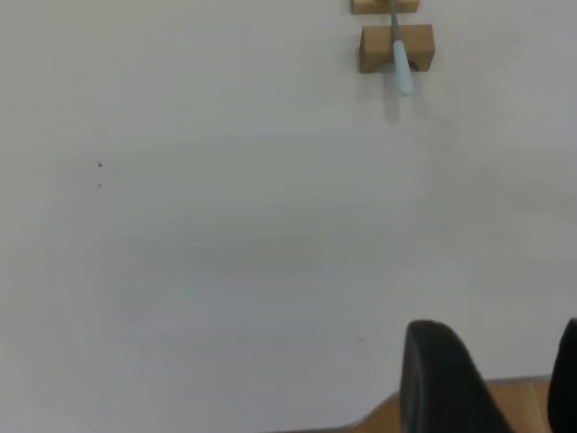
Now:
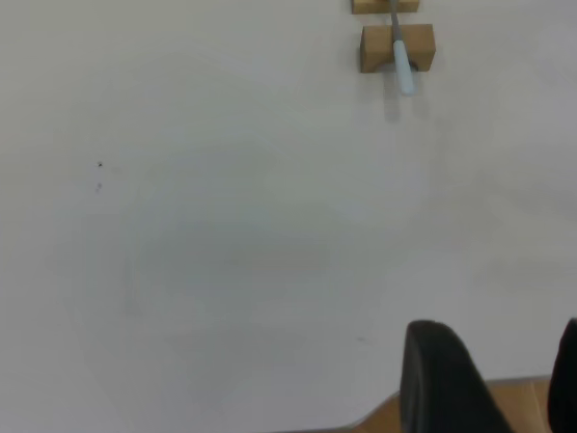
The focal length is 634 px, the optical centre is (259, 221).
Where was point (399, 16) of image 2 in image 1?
[398, 16]
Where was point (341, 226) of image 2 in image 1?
[340, 227]
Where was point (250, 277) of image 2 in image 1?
[249, 277]
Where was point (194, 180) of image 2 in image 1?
[193, 180]
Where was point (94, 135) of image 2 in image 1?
[93, 135]
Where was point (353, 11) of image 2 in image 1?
[352, 12]
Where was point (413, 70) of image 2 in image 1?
[412, 70]
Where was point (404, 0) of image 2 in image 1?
[403, 0]
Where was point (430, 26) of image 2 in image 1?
[429, 26]
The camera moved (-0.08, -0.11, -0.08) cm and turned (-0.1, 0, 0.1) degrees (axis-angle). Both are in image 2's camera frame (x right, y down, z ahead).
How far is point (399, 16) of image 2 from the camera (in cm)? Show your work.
Match in image 1: (398, 16)
Lens distortion: small
With the camera's turn undone = (398, 16) rotated by (0.1, 0, -0.1) degrees = (398, 15)
Parallax in x = 398 − 399 = -1 px, too small to triangulate
Depth by eye ≈ 60.8 cm
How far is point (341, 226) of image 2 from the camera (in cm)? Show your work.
Match in image 1: (340, 227)
Lens distortion: small
With the camera's turn undone = (340, 227) rotated by (0.1, 0, -0.1) degrees = (340, 226)
Parallax in x = 340 − 341 = -1 px, too small to triangulate
Depth by eye ≈ 51.2 cm
